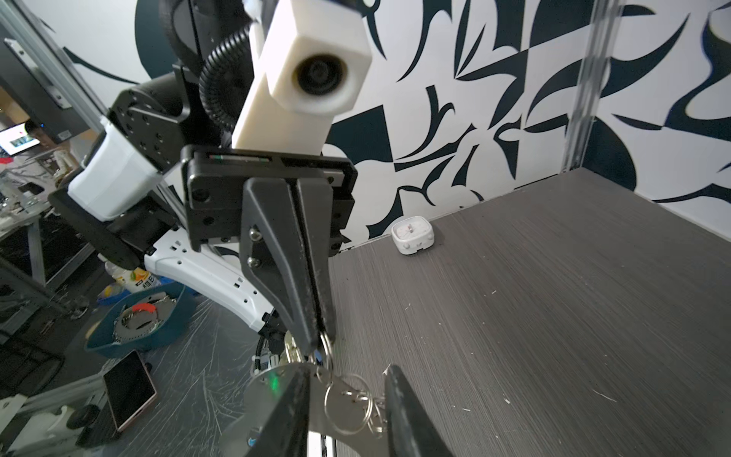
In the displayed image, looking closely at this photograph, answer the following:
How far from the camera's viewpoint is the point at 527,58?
1.847 ft

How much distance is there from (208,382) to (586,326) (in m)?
0.688

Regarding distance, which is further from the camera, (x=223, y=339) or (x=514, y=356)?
(x=223, y=339)

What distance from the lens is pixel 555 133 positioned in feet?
2.192

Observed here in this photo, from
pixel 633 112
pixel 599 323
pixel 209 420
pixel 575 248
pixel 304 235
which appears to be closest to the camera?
pixel 304 235

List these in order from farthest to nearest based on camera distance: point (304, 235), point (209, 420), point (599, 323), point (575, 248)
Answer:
point (575, 248) → point (209, 420) → point (599, 323) → point (304, 235)

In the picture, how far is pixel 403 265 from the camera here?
59.9 cm

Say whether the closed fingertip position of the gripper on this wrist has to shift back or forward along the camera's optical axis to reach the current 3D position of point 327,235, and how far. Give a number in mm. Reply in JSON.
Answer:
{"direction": "forward", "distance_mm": 37}

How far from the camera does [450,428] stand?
0.358 metres

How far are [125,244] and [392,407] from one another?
0.420 m

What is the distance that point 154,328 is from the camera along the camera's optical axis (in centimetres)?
65.1

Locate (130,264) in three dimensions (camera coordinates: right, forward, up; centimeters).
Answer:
(-31.3, 36.6, -4.4)

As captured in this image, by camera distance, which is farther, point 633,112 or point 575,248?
point 633,112

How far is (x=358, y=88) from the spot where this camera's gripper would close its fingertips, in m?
0.103

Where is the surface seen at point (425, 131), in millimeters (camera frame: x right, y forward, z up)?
(187, 626, 229)

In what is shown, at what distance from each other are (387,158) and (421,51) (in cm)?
21.9

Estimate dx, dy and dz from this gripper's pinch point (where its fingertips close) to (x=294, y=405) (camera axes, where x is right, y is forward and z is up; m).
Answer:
(-0.014, -0.022, 0.005)

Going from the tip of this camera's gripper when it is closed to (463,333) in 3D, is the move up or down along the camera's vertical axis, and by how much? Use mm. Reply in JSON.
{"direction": "down", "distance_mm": 117}

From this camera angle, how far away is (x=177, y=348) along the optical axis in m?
0.614

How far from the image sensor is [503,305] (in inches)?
18.11

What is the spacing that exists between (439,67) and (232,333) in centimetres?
72.9

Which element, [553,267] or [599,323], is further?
[553,267]

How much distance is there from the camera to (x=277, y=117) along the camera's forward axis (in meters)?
0.125

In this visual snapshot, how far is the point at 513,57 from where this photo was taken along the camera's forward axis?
558 mm

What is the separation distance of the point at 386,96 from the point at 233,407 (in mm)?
664

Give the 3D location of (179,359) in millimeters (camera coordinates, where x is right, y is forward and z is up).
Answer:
(-388, 588, -276)

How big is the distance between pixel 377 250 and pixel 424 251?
11.8 cm
